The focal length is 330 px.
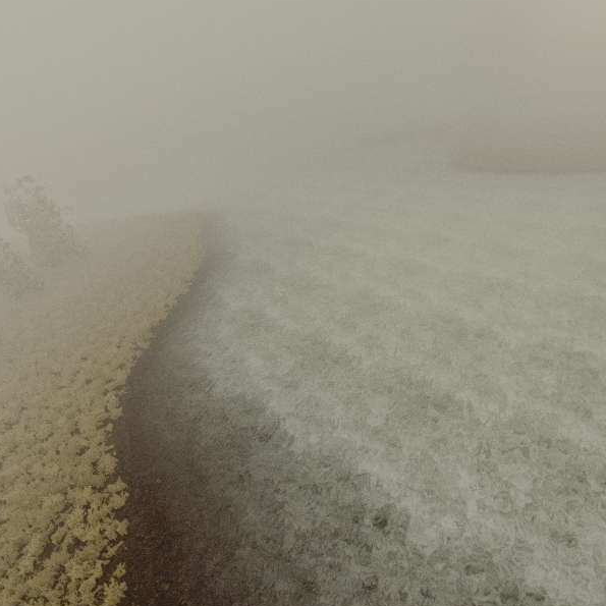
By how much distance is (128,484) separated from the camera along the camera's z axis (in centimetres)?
1220

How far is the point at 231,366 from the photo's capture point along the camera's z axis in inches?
663

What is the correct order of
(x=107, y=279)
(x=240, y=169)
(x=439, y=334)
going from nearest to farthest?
(x=439, y=334)
(x=107, y=279)
(x=240, y=169)

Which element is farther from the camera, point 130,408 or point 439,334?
point 439,334

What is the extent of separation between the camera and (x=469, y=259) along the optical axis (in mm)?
23192

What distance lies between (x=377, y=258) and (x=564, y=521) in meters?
18.3

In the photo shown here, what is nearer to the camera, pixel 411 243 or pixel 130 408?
pixel 130 408

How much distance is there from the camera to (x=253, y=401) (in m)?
14.7

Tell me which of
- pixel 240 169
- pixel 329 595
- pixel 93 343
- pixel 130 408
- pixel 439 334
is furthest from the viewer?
pixel 240 169

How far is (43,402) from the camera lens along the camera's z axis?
15911mm

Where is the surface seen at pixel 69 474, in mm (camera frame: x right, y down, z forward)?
(-8875, 6498, 12634)

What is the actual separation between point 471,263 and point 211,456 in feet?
66.4

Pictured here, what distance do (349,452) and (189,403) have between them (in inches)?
296

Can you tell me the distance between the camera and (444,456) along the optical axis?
11.7 meters

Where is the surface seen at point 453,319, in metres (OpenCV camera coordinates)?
(8.32, 0.88, 17.97)

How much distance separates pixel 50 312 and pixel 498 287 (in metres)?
30.6

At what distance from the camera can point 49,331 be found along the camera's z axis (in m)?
21.0
